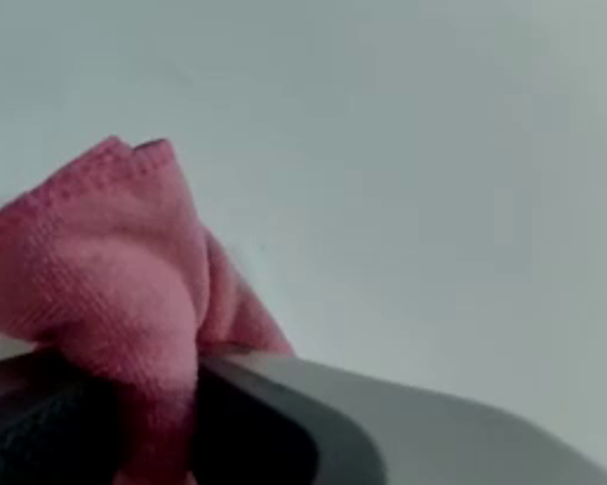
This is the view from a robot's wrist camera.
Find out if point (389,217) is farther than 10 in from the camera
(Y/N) N
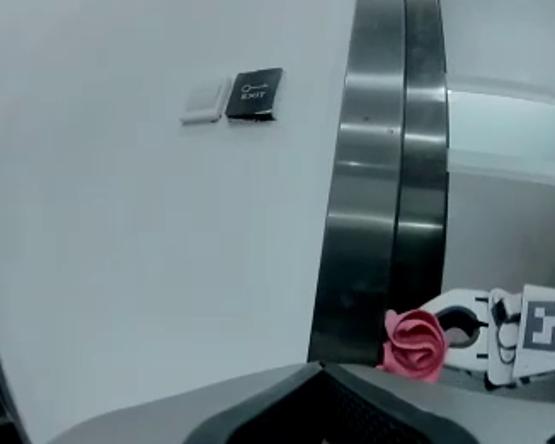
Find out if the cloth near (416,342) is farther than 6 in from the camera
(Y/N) Y
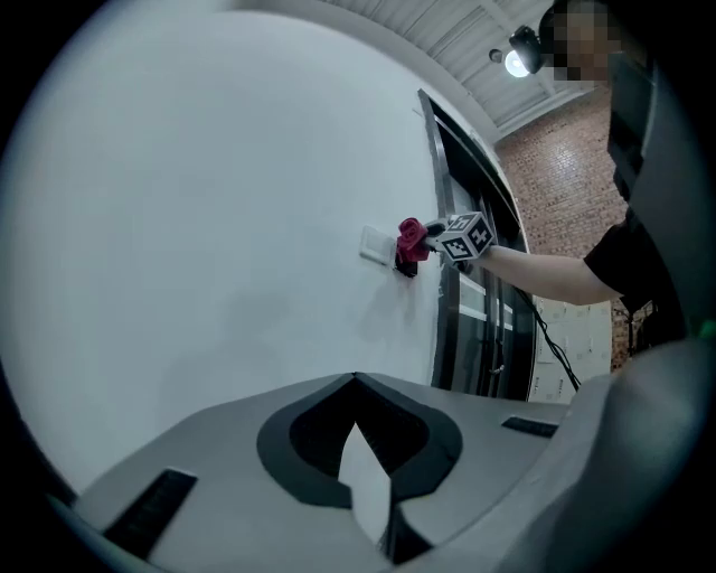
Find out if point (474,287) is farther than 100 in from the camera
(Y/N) N
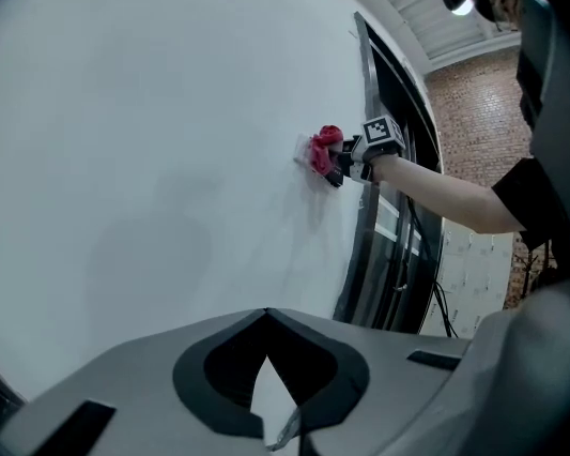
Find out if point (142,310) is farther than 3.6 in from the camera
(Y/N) Y
